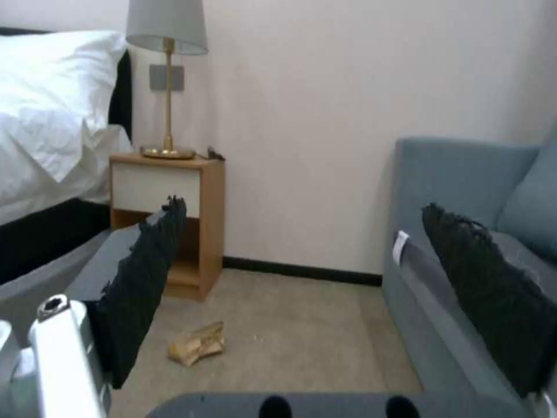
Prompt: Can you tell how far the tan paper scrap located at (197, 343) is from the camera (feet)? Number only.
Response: 3.0

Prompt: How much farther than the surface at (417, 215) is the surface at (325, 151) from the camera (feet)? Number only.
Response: 0.7

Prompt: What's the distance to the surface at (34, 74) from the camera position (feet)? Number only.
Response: 3.7

